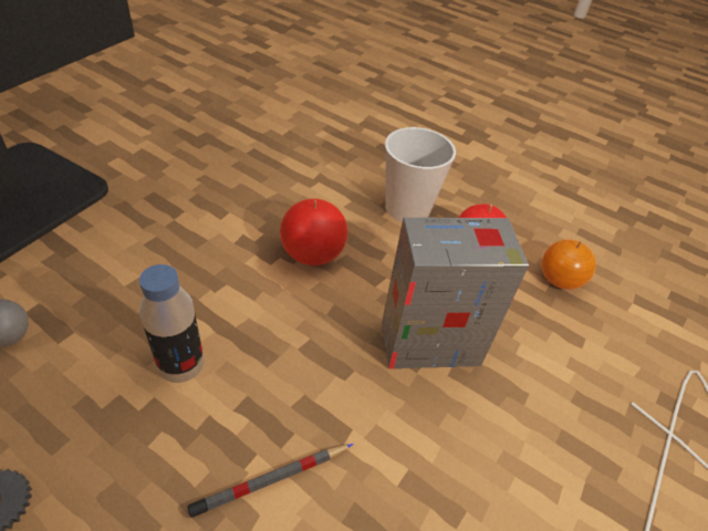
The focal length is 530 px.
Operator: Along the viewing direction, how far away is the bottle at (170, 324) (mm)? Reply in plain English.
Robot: The depth is 453 millimetres.
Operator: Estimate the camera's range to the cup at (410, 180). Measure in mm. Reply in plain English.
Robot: Somewhere near 644 millimetres.
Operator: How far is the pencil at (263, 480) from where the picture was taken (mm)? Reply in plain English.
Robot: 450 millimetres or so.
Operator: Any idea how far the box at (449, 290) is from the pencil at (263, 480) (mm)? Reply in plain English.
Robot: Just about 225 millimetres.
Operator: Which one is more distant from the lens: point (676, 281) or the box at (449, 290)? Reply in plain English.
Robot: It would be point (676, 281).
